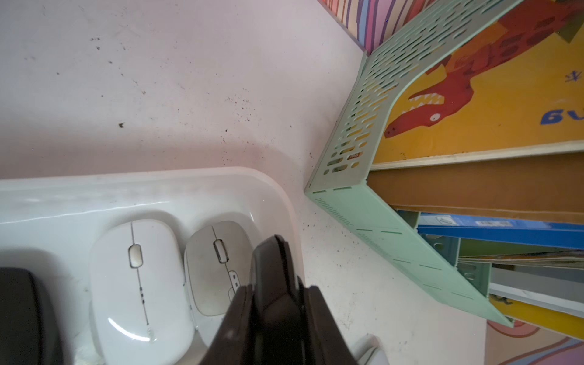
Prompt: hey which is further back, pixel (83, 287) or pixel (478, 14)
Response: pixel (478, 14)

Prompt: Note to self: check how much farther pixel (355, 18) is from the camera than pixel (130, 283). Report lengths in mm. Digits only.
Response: 191

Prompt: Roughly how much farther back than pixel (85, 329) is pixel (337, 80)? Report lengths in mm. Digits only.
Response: 152

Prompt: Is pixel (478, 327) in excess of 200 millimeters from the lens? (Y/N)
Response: Y

